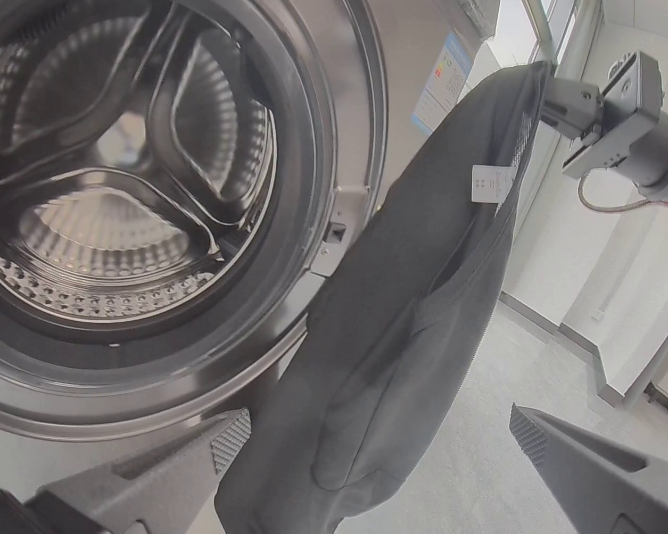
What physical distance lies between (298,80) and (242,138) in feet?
1.118

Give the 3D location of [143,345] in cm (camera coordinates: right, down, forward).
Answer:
(-18.3, 7.2, 23.4)

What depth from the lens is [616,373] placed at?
1025 millimetres

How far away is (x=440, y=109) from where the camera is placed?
0.264 meters

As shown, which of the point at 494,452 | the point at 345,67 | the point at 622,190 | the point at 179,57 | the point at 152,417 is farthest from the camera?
the point at 622,190

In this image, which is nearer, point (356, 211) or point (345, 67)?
point (345, 67)

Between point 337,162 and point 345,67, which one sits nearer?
point 345,67

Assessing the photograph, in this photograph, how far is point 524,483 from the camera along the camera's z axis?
0.522 metres

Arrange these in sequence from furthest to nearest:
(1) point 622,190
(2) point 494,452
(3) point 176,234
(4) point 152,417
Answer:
(1) point 622,190
(2) point 494,452
(3) point 176,234
(4) point 152,417

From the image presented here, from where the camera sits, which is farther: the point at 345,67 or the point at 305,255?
the point at 305,255

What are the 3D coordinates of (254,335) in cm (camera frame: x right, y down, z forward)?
(-8.2, 7.0, 27.7)

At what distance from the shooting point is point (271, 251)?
262 mm

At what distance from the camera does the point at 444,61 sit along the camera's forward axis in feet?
0.749

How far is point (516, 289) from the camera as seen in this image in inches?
76.06

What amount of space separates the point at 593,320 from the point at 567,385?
1079mm

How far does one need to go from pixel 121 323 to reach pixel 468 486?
0.770m

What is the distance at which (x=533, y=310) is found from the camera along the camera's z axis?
1.850 m

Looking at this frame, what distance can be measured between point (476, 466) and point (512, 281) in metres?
1.809

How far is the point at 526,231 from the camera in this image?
1819 millimetres

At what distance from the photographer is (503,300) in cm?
202.3

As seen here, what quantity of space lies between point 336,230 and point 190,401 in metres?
0.235

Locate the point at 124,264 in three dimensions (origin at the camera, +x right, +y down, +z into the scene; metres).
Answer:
(-0.367, -0.006, 0.427)

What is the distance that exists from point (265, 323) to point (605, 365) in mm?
2154
